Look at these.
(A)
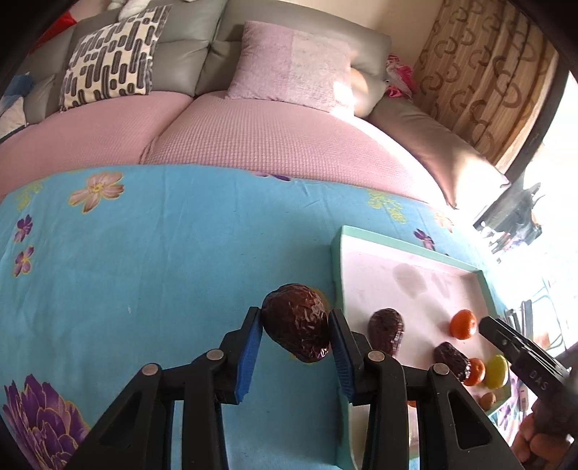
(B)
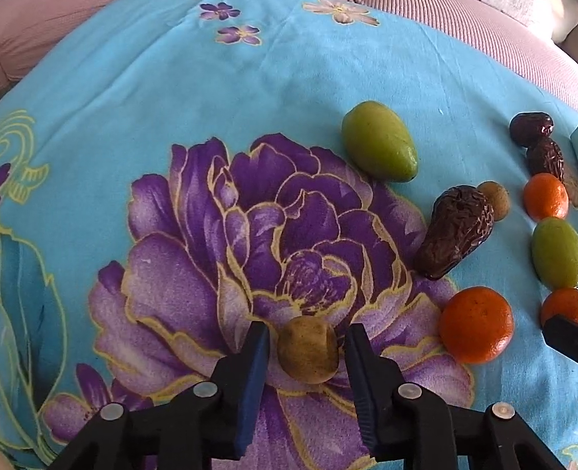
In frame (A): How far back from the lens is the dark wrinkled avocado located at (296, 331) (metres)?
0.101
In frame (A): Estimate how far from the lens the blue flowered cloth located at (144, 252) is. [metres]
0.176
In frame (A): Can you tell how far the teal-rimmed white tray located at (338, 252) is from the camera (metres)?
0.213
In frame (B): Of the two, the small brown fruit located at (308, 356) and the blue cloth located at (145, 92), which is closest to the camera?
small brown fruit
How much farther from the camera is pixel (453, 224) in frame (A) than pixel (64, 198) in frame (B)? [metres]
0.270
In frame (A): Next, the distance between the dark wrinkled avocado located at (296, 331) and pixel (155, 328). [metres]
0.120
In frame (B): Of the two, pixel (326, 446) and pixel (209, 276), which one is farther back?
pixel (209, 276)
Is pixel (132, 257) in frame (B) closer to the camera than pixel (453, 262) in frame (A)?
yes
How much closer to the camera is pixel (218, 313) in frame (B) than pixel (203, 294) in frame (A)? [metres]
0.052
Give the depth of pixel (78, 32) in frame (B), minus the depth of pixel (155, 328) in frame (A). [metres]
0.078
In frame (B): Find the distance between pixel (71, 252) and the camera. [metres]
0.124
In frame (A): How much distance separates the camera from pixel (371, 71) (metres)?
0.690
